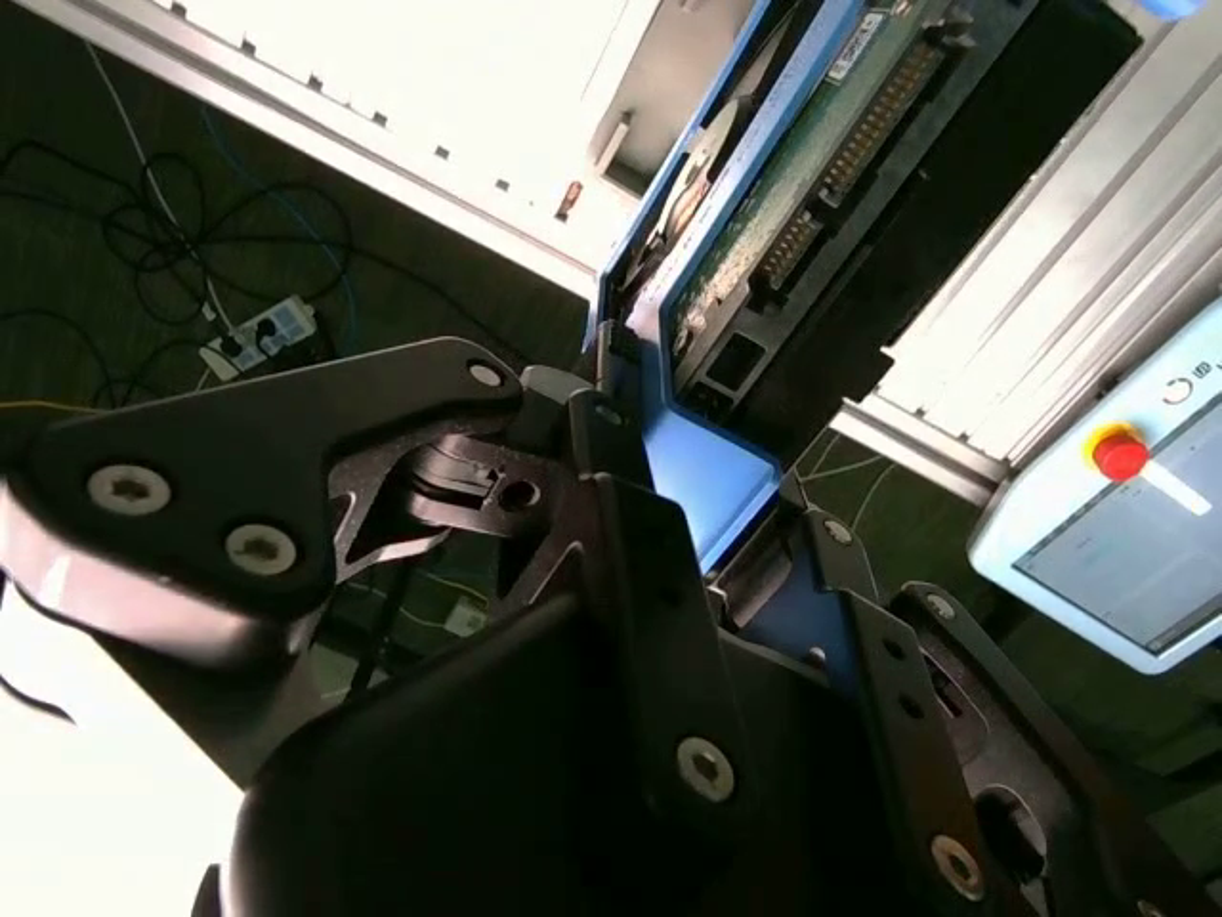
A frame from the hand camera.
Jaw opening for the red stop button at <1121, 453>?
2.8 centimetres
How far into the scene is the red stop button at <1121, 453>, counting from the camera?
47.4 centimetres
